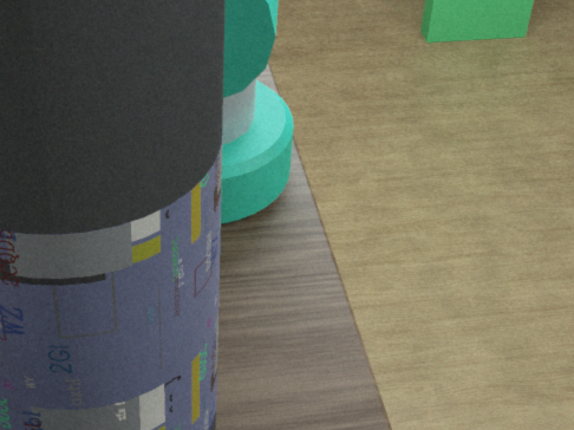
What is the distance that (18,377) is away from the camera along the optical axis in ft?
0.969

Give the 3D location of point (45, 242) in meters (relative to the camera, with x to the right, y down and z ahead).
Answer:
(-0.061, 0.007, 0.261)

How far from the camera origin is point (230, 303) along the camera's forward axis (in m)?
0.461

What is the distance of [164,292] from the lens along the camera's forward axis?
288 millimetres

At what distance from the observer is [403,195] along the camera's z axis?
6.023ft

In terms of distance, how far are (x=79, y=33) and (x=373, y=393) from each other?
0.804 feet

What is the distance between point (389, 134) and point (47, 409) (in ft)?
5.592

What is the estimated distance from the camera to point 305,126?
197.6 cm

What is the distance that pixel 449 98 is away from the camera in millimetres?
2077

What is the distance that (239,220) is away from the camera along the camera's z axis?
50.4cm

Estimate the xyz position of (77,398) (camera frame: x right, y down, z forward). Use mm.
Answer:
(-60, 53, 300)

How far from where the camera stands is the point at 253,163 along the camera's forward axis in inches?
19.06

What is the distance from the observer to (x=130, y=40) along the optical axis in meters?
0.231

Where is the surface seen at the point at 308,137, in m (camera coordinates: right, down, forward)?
(0.041, -0.145, 1.951)
